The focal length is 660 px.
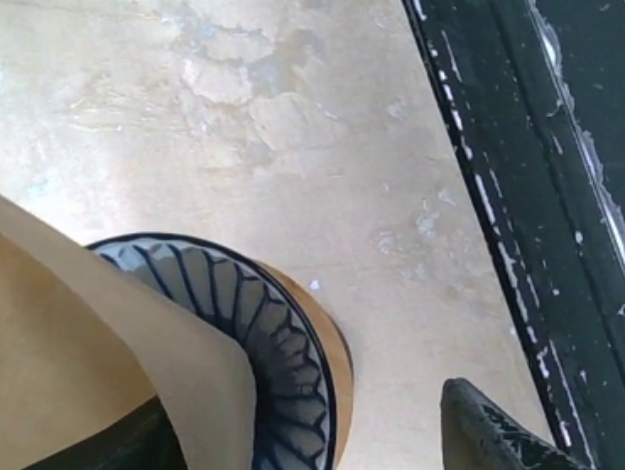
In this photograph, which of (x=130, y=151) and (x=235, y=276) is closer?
(x=235, y=276)

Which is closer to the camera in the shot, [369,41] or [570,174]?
[570,174]

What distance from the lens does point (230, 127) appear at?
1.260ft

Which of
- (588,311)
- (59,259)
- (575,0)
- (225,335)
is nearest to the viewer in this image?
(59,259)

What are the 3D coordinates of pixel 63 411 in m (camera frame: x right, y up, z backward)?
(-0.055, -0.039, -0.147)

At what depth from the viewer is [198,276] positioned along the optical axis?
0.175 meters

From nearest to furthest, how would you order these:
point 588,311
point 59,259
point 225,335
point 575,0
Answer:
point 59,259
point 225,335
point 588,311
point 575,0

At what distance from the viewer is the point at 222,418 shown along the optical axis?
0.472 feet

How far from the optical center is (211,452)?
0.137m

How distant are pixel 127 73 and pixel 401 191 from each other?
0.173 metres

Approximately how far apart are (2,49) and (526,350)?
347mm

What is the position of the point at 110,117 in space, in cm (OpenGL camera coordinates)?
(-11.5, 6.7, -39.2)

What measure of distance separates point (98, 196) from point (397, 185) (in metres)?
0.170

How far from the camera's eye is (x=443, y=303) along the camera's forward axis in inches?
14.06

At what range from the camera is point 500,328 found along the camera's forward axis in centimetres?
35.2

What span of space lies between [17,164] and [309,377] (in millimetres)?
293

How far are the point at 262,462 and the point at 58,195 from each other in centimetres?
27.0

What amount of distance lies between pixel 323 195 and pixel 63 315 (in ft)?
0.780

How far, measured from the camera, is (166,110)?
389 millimetres

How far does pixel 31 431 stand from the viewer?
0.146 m

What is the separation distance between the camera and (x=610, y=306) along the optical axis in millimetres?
344

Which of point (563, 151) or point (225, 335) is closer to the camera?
point (225, 335)

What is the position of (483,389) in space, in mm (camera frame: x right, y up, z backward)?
(93, -84, -348)
